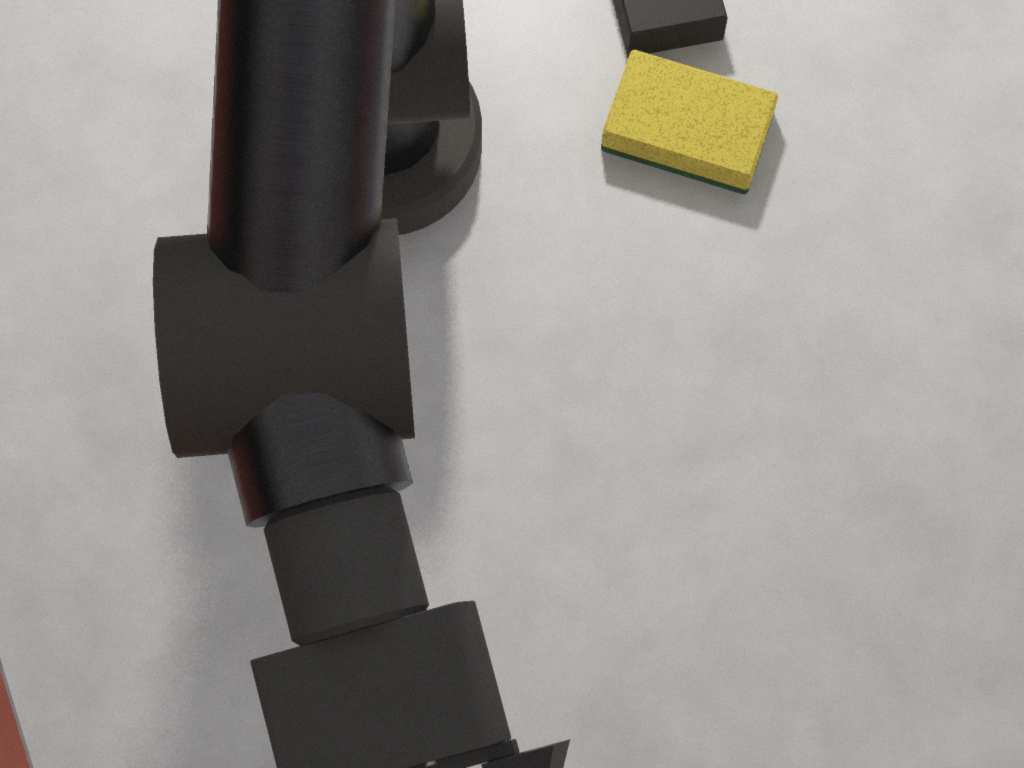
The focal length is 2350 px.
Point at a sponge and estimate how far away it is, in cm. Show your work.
Location: (689, 122)
Edges: (614, 99), (763, 144)
Apparent span = sqrt((763 - 614)**2 + (144 - 99)**2) = 156 px
Actual span ~ 9.1 cm
Distance = focal length * actual span / apparent span = 2350 * 9.1 / 156 = 137.1 cm
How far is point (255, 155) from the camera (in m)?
0.903
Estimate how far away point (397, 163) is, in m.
1.333
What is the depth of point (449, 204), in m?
1.359
